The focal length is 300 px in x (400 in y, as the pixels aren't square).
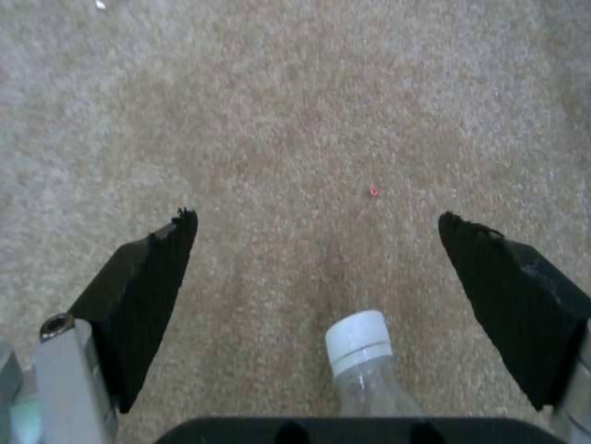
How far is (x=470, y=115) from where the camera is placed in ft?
0.79

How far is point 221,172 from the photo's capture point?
0.676 feet

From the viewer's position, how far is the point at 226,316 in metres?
0.17

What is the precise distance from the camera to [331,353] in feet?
0.49

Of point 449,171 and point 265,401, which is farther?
point 449,171

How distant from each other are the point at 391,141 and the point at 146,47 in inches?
7.90

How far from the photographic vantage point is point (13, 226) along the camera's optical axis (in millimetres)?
182

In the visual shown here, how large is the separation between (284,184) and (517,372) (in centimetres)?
15.0

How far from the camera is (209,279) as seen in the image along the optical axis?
0.594 feet

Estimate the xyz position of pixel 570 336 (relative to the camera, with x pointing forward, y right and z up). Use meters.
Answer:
(0.071, 0.065, -0.020)

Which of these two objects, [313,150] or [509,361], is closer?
[509,361]

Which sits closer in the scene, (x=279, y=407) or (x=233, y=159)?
(x=279, y=407)

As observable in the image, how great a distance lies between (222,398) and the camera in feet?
0.53

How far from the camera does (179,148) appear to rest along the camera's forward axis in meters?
0.21

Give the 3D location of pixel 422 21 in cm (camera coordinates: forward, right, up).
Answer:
(27.0, 11.4, 13.7)

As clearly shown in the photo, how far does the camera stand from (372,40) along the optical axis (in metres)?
0.26

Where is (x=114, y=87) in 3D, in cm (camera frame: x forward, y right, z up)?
(22.3, -13.6, 7.5)

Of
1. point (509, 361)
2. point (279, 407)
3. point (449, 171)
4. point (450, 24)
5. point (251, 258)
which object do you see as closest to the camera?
point (509, 361)

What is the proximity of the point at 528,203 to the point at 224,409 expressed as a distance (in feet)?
0.76

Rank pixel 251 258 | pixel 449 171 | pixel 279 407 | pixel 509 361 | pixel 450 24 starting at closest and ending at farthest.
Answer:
pixel 509 361, pixel 279 407, pixel 251 258, pixel 449 171, pixel 450 24

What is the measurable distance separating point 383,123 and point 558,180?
0.448ft

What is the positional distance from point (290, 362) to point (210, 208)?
0.09 m

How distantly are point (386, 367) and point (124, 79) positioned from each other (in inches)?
9.21
